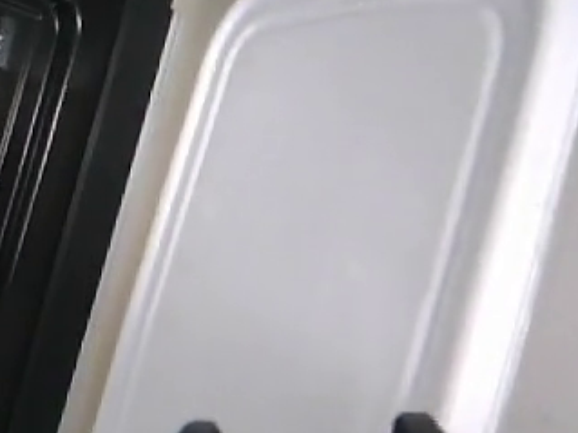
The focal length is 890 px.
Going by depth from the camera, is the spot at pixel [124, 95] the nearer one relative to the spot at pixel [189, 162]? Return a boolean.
False
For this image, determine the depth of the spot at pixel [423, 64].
16.6 cm
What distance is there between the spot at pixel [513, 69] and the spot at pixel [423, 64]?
2.5 cm
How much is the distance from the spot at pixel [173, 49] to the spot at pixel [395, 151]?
25.8 cm
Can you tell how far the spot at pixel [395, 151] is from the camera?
16.5 cm
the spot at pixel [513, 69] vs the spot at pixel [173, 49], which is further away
The spot at pixel [173, 49]
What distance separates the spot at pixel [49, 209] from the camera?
37.6 cm
